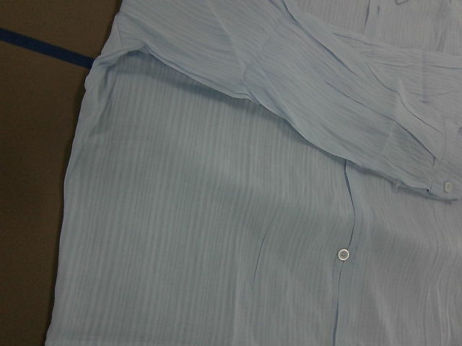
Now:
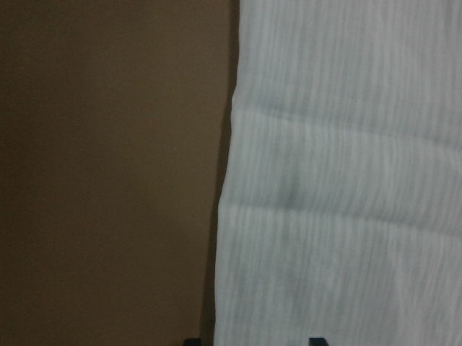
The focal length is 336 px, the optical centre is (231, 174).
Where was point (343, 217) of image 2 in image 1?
out of view
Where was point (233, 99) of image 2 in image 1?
[47, 332]
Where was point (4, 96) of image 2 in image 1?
out of view
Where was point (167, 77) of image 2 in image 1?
[1, 321]
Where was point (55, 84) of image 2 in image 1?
out of view
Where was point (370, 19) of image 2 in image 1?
[144, 273]
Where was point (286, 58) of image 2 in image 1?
[86, 303]
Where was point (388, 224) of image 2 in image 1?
out of view
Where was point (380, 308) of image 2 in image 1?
out of view
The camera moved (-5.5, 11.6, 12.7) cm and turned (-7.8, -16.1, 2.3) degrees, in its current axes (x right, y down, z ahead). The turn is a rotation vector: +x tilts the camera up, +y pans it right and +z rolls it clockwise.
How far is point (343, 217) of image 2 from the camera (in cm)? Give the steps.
Match in image 1: out of view, so can't triangulate
Depth ≈ 15.7 cm
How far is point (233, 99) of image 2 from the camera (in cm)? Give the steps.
Match in image 1: (47, 332)
Lens distortion: small
Corrected for the turn = (47, 332) rotated by (7.8, 16.1, -2.3) degrees = (166, 271)
Shift in y = 271 − 99 = 172 px
Pixels from centre = 271 − 174 = 97 px
Depth = (focal length × move down − pixels from centre × move ahead) ÷ shift = (336 × 11.6 − 97 × 12.7) ÷ 172 = (3897.6 − 1231.9) ÷ 172 = 2665.7 ÷ 172 = 15.5 cm
